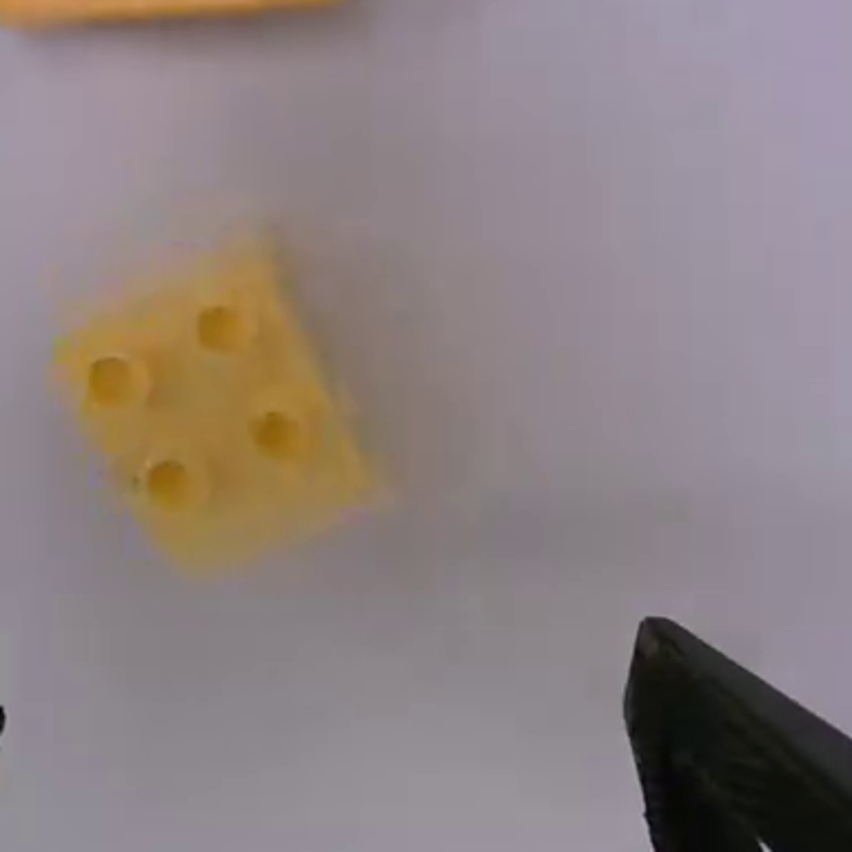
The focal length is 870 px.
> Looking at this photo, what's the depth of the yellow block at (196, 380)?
I'd say 11.4 cm.
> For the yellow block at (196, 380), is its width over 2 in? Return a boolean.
false
